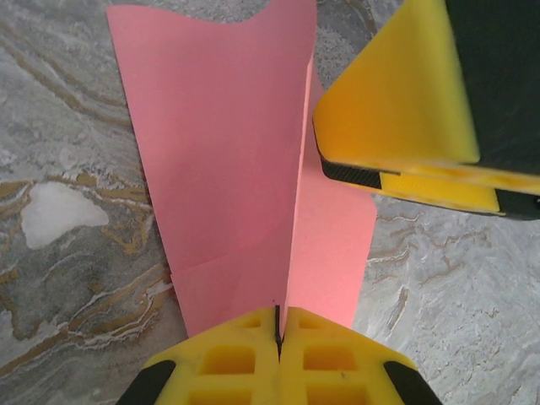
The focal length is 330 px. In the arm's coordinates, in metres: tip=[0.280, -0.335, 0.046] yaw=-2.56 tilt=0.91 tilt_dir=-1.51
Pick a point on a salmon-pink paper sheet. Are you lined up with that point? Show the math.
Salmon-pink paper sheet: pixel (218, 94)
Where the gripper would land if lowered straight down: (234, 323)
Offset right in the picture: about -0.014 m
Offset up in the picture: about 0.087 m
Picture right, in the arm's axes = (cos(yaw), sin(yaw)) = (cos(-2.56), sin(-2.56)) = (-0.836, -0.549)
Picture up, in the arm's axes = (-sin(yaw), cos(yaw)) = (0.549, -0.836)
Move = offset right * picture right + offset up * picture up = -0.014 * (-0.836, -0.549) + 0.087 * (0.549, -0.836) = (0.059, -0.065) m
New position = tip + move = (0.280, -0.335) + (0.059, -0.065) = (0.339, -0.400) m
Length of the move = sqrt(0.059^2 + (-0.065)^2) = 0.088 m
Lined up (within 0.02 m)? 0.088 >= 0.02, so no
